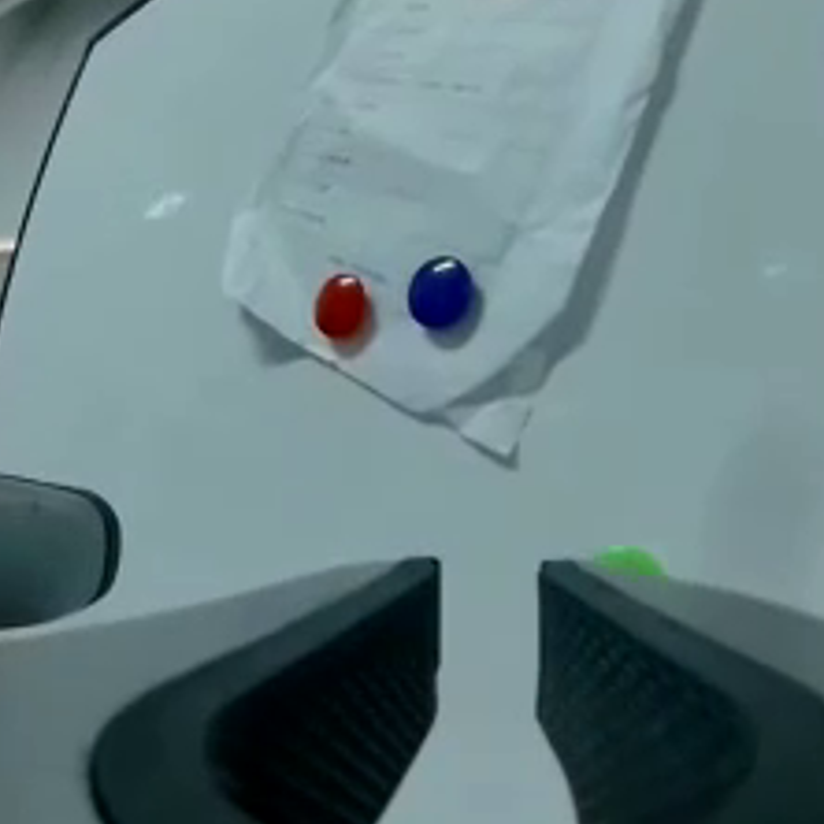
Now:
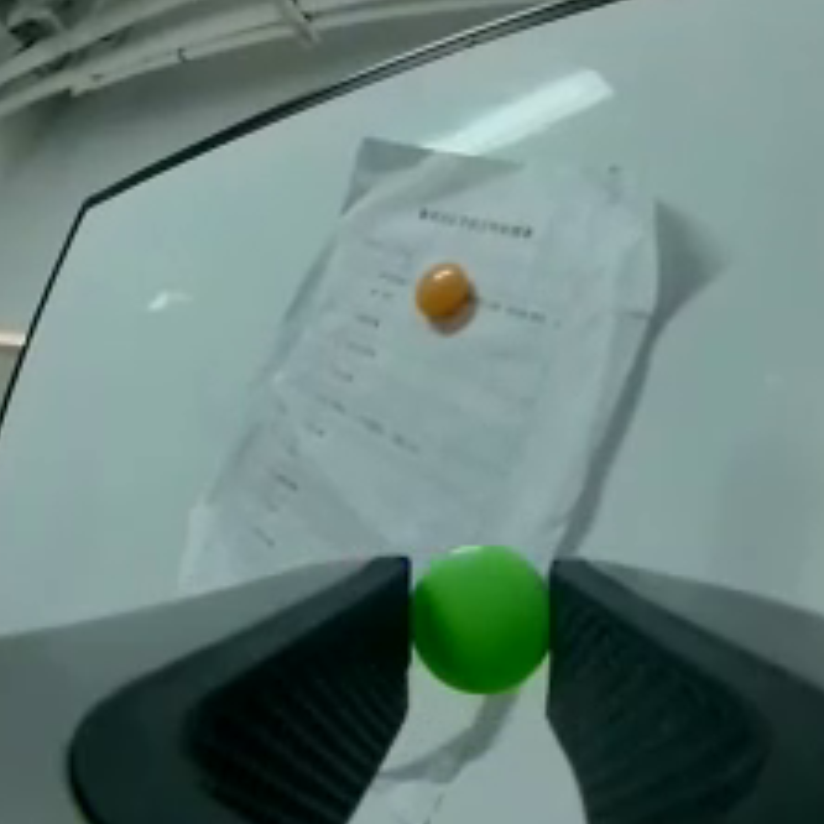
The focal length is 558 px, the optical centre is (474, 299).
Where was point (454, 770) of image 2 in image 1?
[544, 381]
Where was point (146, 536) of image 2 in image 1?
[180, 277]
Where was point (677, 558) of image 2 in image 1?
[764, 111]
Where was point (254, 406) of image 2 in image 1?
[297, 112]
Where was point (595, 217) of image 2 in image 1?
out of view
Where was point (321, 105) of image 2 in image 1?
out of view
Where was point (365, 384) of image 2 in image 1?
[418, 55]
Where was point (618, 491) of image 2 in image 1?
[694, 70]
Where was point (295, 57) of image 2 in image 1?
out of view
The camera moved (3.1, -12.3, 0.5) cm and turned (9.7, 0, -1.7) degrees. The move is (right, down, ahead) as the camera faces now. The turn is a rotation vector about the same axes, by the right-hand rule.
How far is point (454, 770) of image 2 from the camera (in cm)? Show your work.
In image 1: (544, 381)
Lens distortion: too large to triangulate
Depth ≈ 18.2 cm
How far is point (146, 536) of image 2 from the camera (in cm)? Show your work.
In image 1: (180, 277)
Lens distortion: too large to triangulate
Depth ≈ 33.1 cm
